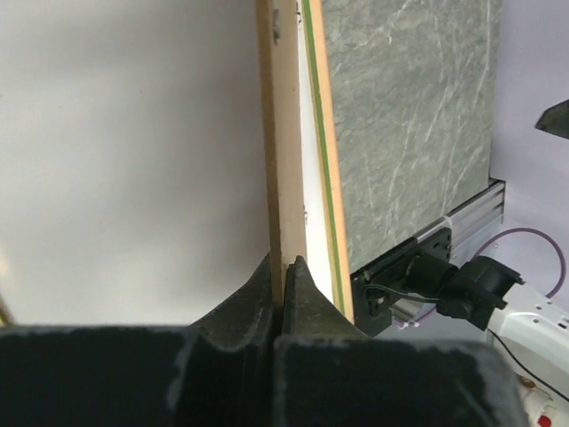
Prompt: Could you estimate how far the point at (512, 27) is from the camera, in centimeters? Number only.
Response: 61

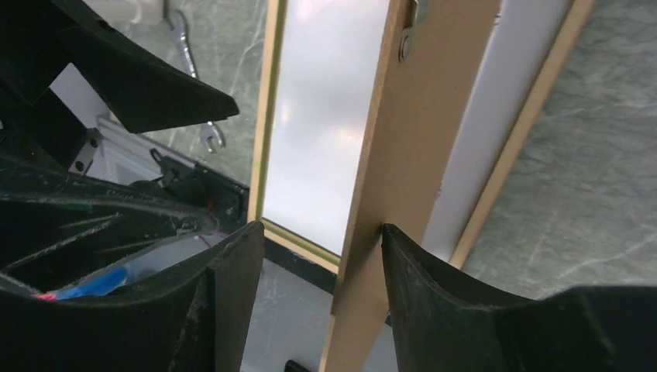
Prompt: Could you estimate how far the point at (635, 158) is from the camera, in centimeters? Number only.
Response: 32

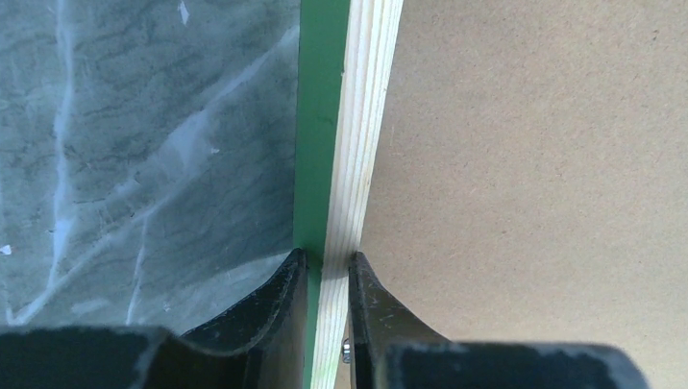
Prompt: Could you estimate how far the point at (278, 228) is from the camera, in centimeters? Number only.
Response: 14

